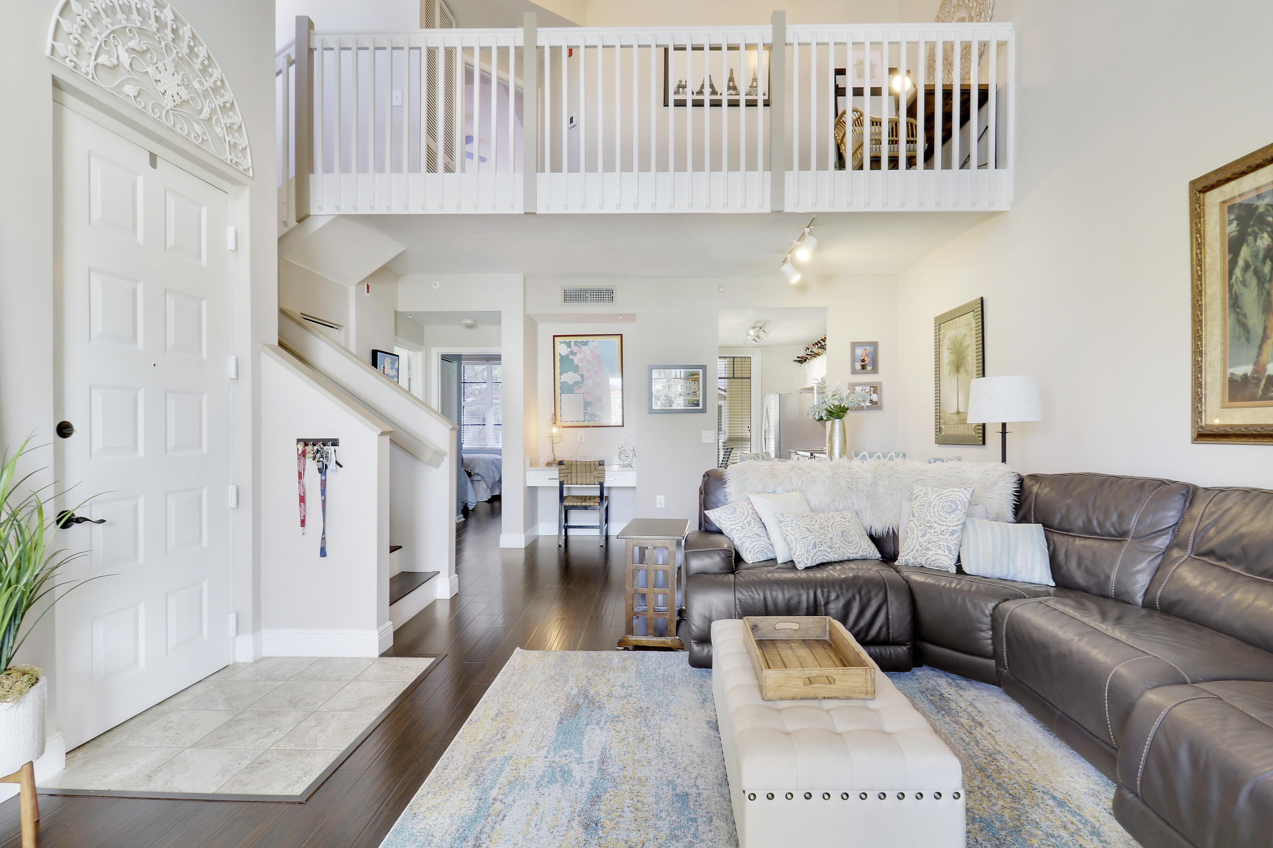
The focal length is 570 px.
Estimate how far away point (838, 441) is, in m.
3.949
